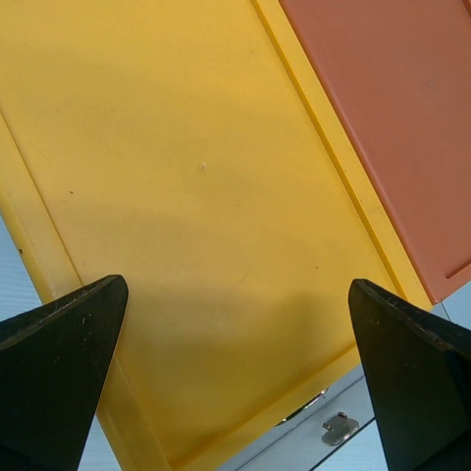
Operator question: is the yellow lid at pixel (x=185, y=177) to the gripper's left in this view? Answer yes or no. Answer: Yes
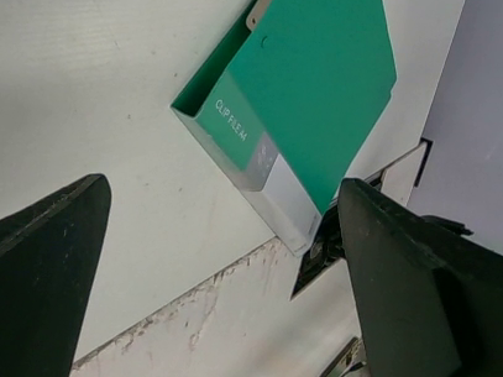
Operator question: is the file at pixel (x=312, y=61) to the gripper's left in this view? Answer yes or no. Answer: No
